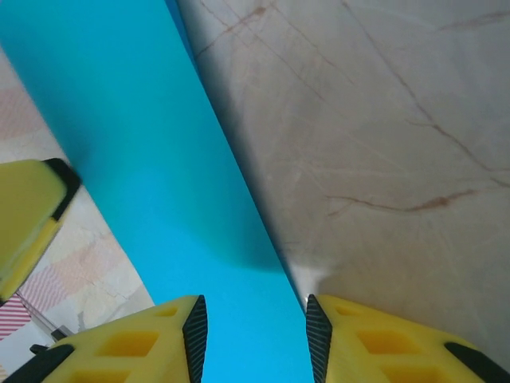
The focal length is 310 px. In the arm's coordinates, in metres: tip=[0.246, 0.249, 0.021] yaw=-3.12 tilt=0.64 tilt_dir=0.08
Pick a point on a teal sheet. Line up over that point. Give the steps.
Teal sheet: pixel (105, 68)
Going straight down, the gripper lands at: (277, 287)
Gap right in the image ~ -0.063 m
Gap up in the image ~ 0.063 m
Image right, in the arm's axes = (cos(yaw), sin(yaw)) = (cos(-3.12), sin(-3.12)) = (-1.000, -0.022)
Image up, in the arm's axes = (-sin(yaw), cos(yaw)) = (0.022, -1.000)
Move = gap right * image right + gap up * image up = -0.063 * (-1.000, -0.022) + 0.063 * (0.022, -1.000) = (0.064, -0.062) m
Goal = tip + move = (0.246, 0.249) + (0.064, -0.062) = (0.310, 0.187) m
Length of the move = sqrt(0.064**2 + (-0.062)**2) = 0.089 m
Lined up before moving (within 0.02 m)? 0.089 >= 0.02, so no
